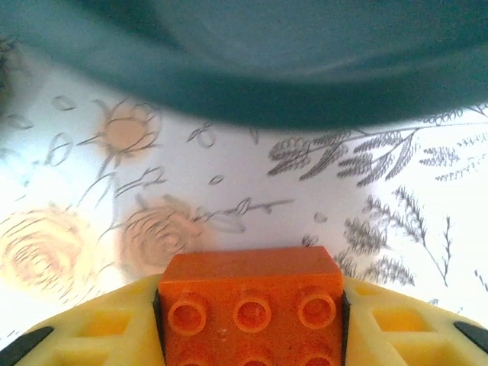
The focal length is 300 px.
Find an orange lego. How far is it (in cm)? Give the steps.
Location: (263, 306)
Edges: (162, 306), (341, 306)
Span in the image = 341 - 162 = 179 px
Actual span ~ 4.3 cm
Depth = focal length * actual span / span in the image = 300 * 4.3 / 179 = 7.2 cm
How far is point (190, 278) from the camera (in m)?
0.079
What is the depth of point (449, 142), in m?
0.094
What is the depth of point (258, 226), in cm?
9.8
